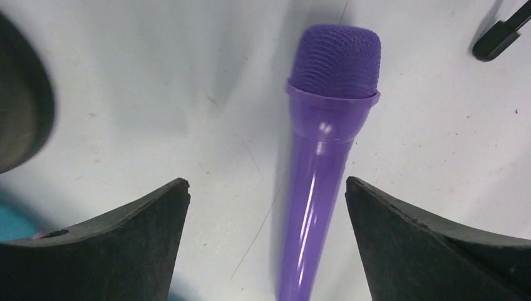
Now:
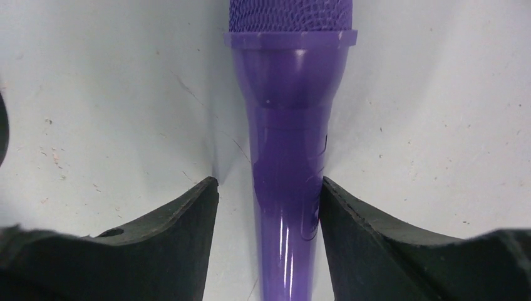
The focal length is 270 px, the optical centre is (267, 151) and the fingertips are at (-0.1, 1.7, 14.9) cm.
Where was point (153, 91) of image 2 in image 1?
[183, 99]
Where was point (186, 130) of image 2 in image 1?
[206, 131]
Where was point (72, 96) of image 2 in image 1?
[115, 97]
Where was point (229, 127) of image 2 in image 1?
[242, 132]
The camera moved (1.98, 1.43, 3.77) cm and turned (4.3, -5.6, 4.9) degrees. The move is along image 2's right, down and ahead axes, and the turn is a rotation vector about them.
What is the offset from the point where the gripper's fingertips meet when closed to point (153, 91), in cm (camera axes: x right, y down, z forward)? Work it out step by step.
In image 1: (183, 99)
Lens distortion: small
Corrected for the turn = (183, 99) rotated by (-4.3, 5.6, -4.9) degrees = (209, 127)
Parallax in x = 209 - 153 = 56 px
Pixels from centre = 209 - 267 = -58 px
Depth = (focal length × move right - pixels from centre × move ahead) / parallax = (270 × 1.98 - (-58) × 3.77) / 56 = (534.6 - (-218.66)) / 56 = 753.26 / 56 = 13.5 cm
Right of the camera = (x - centre x) × depth / focal length = (153 - 267) × 13.5 / 270 = -5.7 cm
Down from the camera = (y - centre y) × depth / focal length = (91 - 151) × 13.5 / 270 = -3.0 cm
Offset = (right, down, depth) - fingertips = (-5.7, -3.0, 13.5) - (-0.1, 1.7, 14.9) = (-5.6, -4.7, -1.4) cm
Between the fingers? no
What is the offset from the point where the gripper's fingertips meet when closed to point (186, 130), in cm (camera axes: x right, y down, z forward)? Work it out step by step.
In image 1: (206, 131)
Lens distortion: small
Corrected for the turn = (206, 131) rotated by (-4.3, 5.6, -4.9) degrees = (233, 156)
Parallax in x = 233 - 186 = 47 px
Pixels from centre = 233 - 267 = -34 px
Depth = (focal length × move right - pixels from centre × move ahead) / parallax = (270 × 1.98 - (-34) × 3.77) / 47 = (534.6 - (-128.18)) / 47 = 662.78 / 47 = 14.1 cm
Right of the camera = (x - centre x) × depth / focal length = (186 - 267) × 14.1 / 270 = -4.2 cm
Down from the camera = (y - centre y) × depth / focal length = (130 - 151) × 14.1 / 270 = -1.1 cm
Offset = (right, down, depth) - fingertips = (-4.2, -1.1, 14.1) - (-0.1, 1.7, 14.9) = (-4.1, -2.8, -0.8) cm
Between the fingers? no
